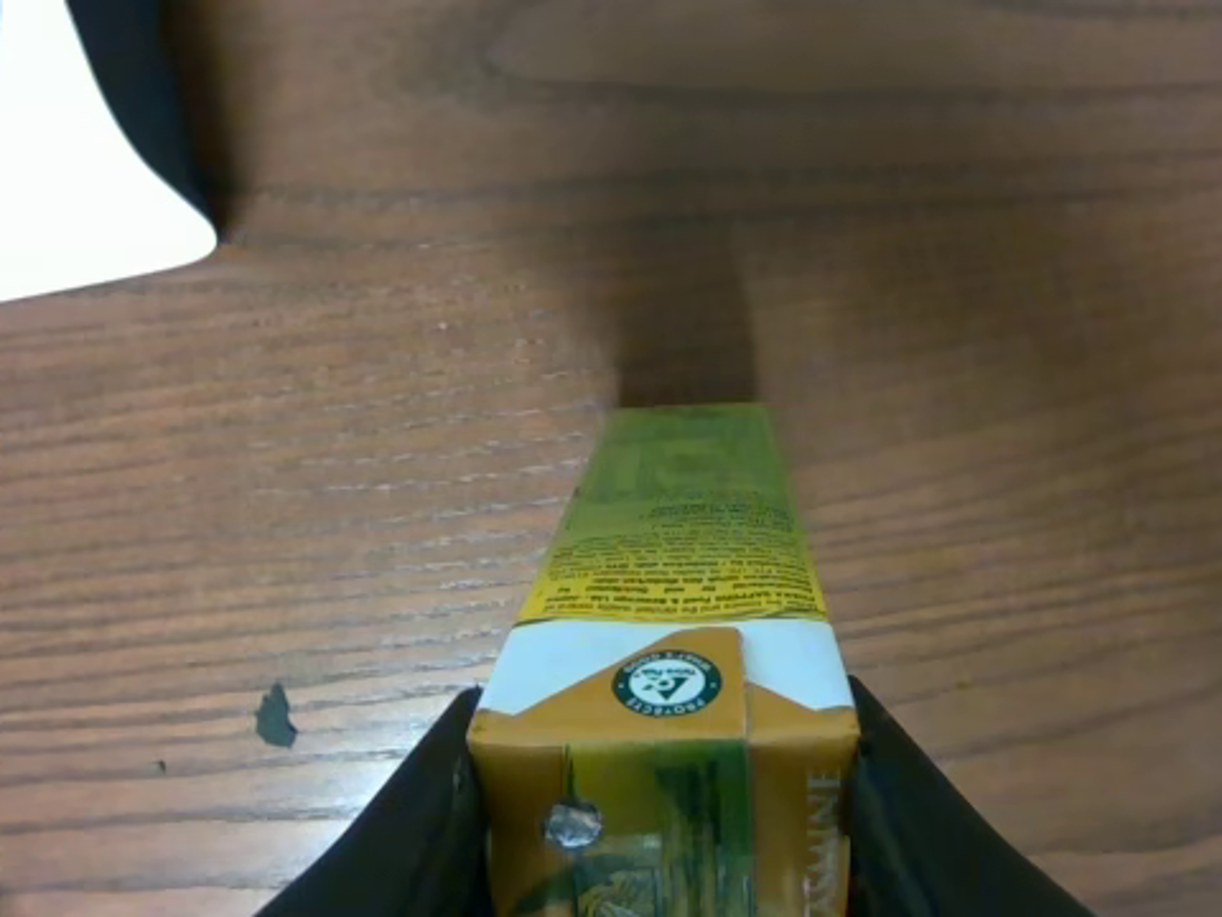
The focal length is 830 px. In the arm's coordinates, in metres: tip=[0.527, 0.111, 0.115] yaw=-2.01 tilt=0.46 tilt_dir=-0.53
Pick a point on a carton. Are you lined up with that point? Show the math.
Carton: at (663, 737)
Spot straight below the gripper: (644, 758)
Error right in the picture ~ 0.000 m
Error up in the picture ~ 0.011 m
Picture right, in the arm's axes = (cos(yaw), sin(yaw)) = (cos(-2.01), sin(-2.01)) = (-0.425, -0.905)
Picture up, in the arm's axes = (-sin(yaw), cos(yaw)) = (0.905, -0.425)
Move = error right * picture right + error up * picture up = 0.000 * (-0.425, -0.905) + 0.011 * (0.905, -0.425) = (0.010, -0.005) m
New position = tip + move = (0.527, 0.111) + (0.010, -0.005) = (0.537, 0.106) m
Distance to move = sqrt(0.010**2 + (-0.005)**2) = 0.011 m
Lined up (within 0.02 m)? 0.011 < 0.02, so yes
